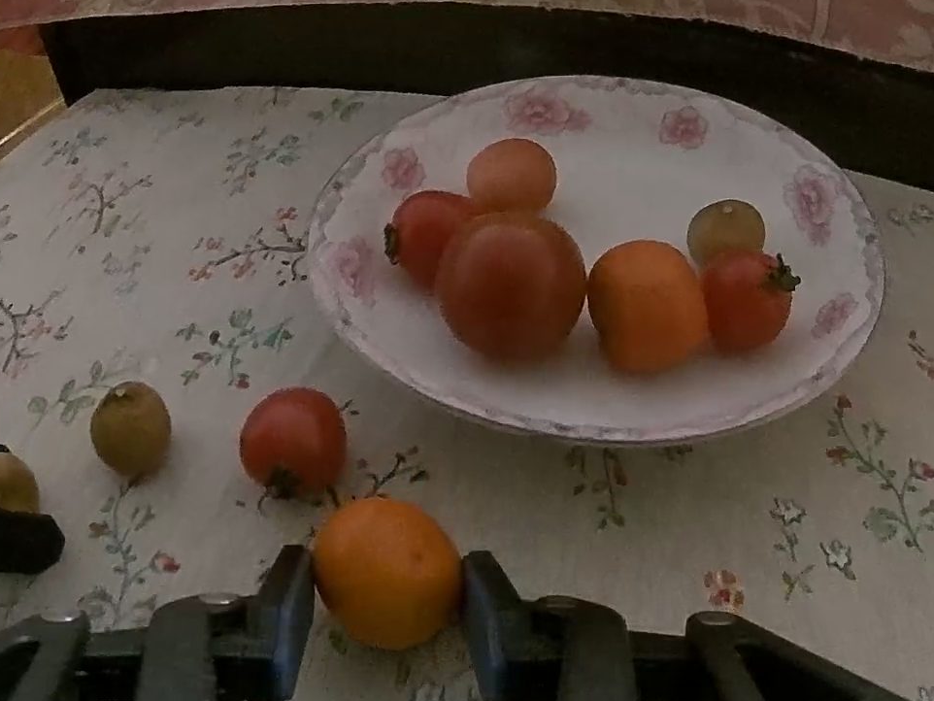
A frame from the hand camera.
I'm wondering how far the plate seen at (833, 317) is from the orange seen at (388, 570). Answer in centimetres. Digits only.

14.5

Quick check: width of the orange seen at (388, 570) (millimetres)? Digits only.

32

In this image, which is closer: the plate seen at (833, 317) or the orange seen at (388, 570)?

orange

